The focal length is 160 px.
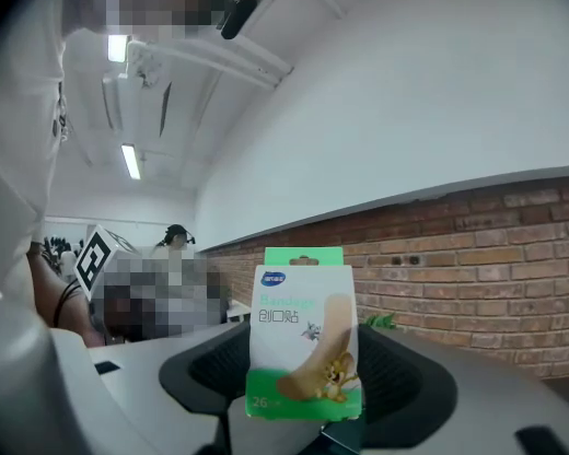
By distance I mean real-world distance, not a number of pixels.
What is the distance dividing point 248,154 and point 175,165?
2686 mm

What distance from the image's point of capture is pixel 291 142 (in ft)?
3.31

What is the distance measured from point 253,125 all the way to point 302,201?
1.25 metres

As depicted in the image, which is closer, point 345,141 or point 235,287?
point 345,141

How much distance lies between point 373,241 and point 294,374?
27.42 inches

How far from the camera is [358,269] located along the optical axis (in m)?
0.70

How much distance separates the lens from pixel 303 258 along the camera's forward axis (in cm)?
11.5

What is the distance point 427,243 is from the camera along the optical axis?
0.47m

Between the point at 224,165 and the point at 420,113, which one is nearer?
the point at 420,113

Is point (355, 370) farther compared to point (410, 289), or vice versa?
point (410, 289)

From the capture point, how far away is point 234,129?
2.14 metres

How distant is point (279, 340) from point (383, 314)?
2.295 feet

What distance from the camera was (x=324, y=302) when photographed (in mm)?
92

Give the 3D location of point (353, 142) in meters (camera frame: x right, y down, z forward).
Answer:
(0.288, -0.372, 0.640)

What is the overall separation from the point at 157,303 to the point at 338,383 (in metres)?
0.16

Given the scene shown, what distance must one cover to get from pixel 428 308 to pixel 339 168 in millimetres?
677

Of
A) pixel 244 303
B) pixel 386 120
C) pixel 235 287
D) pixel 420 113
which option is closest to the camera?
pixel 420 113

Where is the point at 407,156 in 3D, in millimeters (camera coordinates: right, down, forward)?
(408, -253, 455)

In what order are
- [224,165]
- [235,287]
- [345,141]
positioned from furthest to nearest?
[224,165] > [235,287] > [345,141]

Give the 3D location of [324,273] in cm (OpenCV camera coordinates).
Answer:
(2.5, 3.0, 10.1)

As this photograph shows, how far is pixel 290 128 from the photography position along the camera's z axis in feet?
3.43

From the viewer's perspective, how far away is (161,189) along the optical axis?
383.2 cm

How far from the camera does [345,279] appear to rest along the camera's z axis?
3.82 inches
